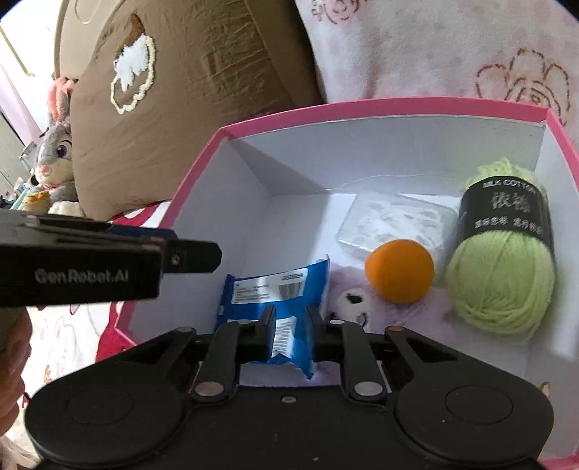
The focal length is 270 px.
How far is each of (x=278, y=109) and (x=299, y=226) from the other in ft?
0.405

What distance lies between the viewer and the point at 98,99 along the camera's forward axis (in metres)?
0.322

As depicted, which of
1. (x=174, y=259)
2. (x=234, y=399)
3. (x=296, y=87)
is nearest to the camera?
(x=234, y=399)

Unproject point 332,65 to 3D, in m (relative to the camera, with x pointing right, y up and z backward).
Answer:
(0.040, 0.163, -0.194)

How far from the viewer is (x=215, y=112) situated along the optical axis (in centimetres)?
24.7

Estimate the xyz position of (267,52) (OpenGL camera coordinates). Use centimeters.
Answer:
(-1.8, 18.7, -20.4)

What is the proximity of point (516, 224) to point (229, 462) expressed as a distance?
173mm

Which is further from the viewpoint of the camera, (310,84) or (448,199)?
(310,84)

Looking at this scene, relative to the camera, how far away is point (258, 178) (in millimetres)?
296

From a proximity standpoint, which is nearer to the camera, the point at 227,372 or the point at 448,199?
the point at 227,372

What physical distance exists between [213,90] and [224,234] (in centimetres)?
14.8

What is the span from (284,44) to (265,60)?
2.7 centimetres

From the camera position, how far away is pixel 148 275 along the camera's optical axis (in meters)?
0.088

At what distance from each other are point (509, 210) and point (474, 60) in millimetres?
120

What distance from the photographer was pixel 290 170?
0.884ft

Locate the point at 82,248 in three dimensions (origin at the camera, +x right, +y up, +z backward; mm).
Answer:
(-62, 1, -65)

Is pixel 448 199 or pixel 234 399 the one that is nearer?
pixel 234 399

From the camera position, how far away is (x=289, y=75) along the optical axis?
0.223 meters

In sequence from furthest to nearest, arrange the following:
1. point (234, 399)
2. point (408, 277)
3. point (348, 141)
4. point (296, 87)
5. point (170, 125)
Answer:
1. point (170, 125)
2. point (296, 87)
3. point (348, 141)
4. point (408, 277)
5. point (234, 399)

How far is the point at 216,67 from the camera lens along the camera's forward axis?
0.685 feet

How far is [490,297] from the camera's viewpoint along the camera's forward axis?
12.3 cm

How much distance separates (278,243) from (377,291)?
0.449 ft

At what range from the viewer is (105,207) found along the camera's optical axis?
1.591ft
